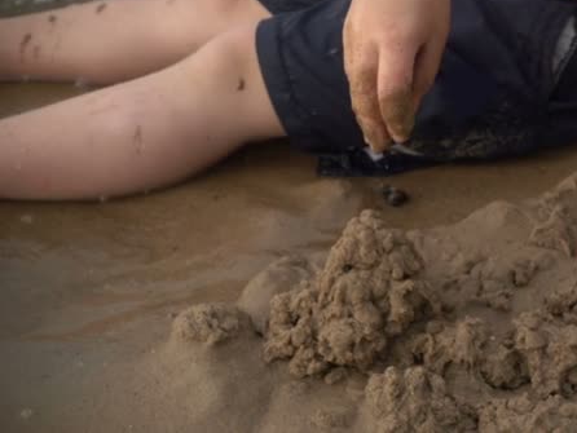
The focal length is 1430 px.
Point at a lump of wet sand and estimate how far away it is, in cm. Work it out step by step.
Location: (351, 303)
Opposite edges: (267, 359), (413, 248)
Size in the image = sqrt((413 - 267)**2 + (359 - 248)**2) = 183 px
True size ~ 16.0 cm
Depth = focal length * true size / size in the image = 1430 * 16.0 / 183 = 125.0 cm
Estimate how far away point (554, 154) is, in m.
1.62
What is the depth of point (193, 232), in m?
1.54
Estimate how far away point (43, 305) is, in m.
1.41
